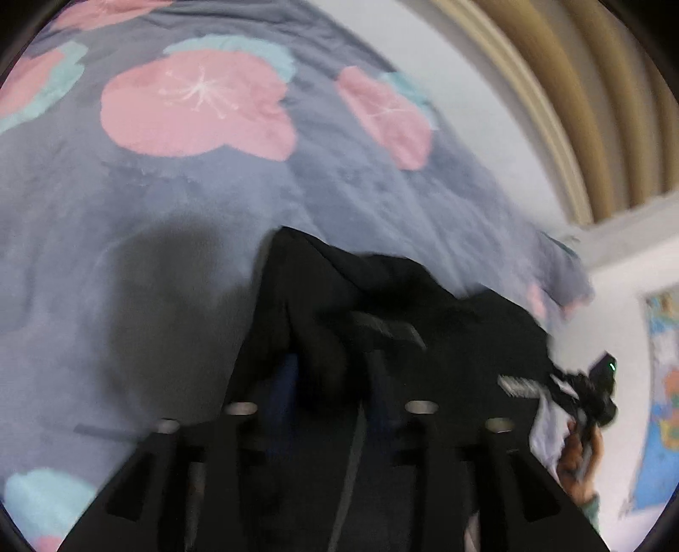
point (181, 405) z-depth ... 0.139 m.
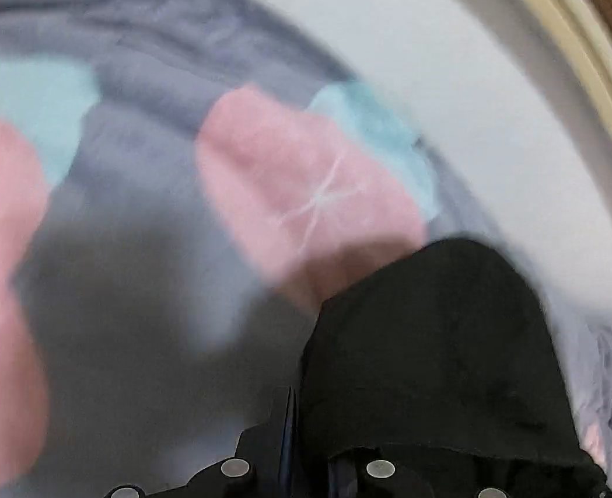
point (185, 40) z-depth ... 0.265 m.
